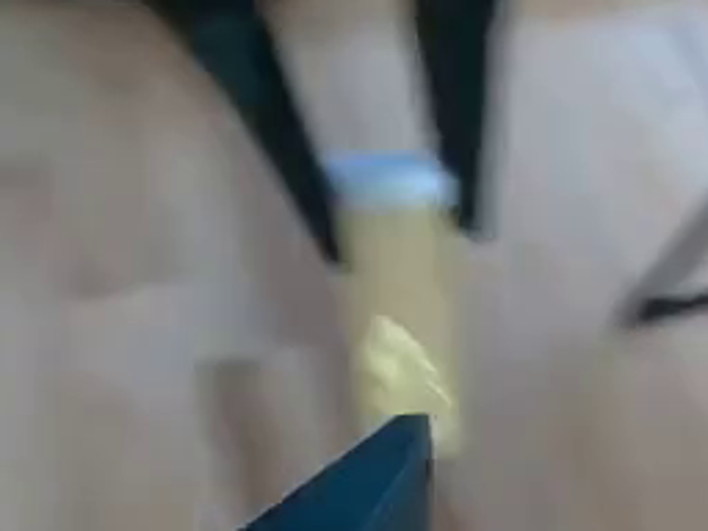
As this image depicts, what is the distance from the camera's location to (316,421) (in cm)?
38.4

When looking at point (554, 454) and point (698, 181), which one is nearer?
point (554, 454)

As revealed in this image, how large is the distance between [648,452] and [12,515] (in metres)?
0.263

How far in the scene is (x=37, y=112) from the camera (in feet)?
1.437

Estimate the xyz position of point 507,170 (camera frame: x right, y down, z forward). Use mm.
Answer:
(81, -50, 464)

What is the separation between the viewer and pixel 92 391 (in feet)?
1.240

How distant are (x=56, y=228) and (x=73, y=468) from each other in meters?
0.107

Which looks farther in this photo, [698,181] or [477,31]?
[698,181]

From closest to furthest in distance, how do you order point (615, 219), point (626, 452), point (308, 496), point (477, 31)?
point (308, 496), point (477, 31), point (626, 452), point (615, 219)

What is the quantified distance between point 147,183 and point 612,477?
248 millimetres

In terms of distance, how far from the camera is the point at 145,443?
370mm

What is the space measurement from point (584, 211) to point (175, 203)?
20.2cm

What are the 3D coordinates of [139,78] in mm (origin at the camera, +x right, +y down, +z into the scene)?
(-100, -89, 457)

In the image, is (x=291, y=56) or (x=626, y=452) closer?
(x=626, y=452)

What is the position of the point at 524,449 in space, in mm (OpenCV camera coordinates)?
(76, 82, 390)

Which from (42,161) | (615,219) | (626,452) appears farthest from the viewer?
(615,219)

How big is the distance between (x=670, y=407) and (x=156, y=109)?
0.283 meters

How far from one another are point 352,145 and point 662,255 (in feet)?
0.557

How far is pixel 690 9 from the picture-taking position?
21.59 inches

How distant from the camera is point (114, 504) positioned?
1.172 ft

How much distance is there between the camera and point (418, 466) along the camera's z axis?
0.309 ft

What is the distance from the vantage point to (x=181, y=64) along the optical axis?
46.4 cm

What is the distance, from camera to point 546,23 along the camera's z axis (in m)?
0.521
